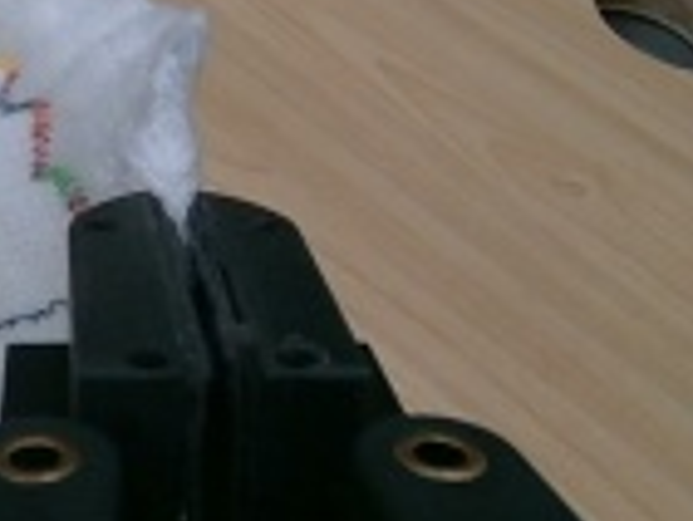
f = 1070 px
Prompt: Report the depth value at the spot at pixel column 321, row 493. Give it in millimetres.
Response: 79 mm from the camera.

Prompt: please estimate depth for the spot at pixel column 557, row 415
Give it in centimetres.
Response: Roughly 26.0 cm.

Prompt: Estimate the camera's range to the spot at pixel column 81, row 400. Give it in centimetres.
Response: Looks like 7.4 cm.

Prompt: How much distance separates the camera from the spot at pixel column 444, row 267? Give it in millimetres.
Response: Estimated at 277 mm.

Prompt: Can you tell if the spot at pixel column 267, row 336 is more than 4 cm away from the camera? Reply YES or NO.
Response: YES.

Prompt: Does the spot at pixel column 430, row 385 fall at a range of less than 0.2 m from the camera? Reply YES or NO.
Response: NO.

